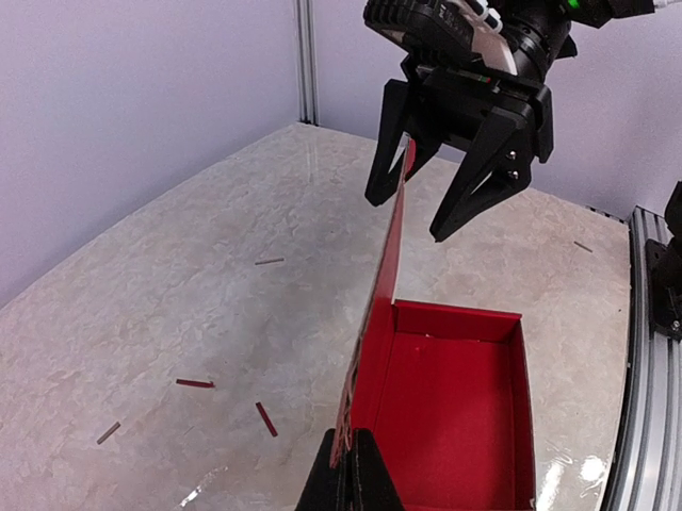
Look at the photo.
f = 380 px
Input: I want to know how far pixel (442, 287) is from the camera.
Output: 412 mm.
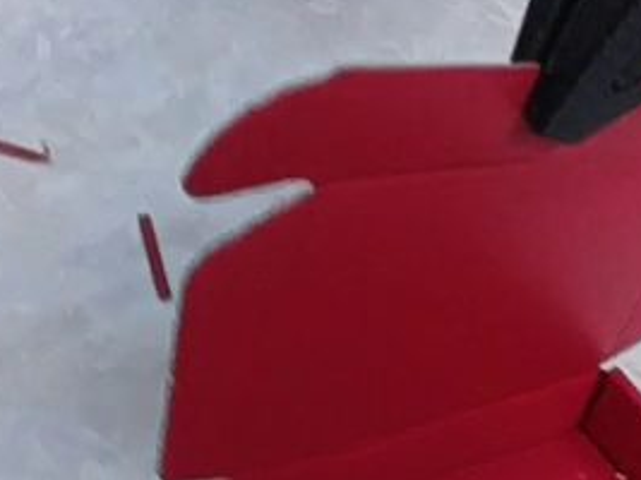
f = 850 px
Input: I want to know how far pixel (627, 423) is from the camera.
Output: 227 mm.
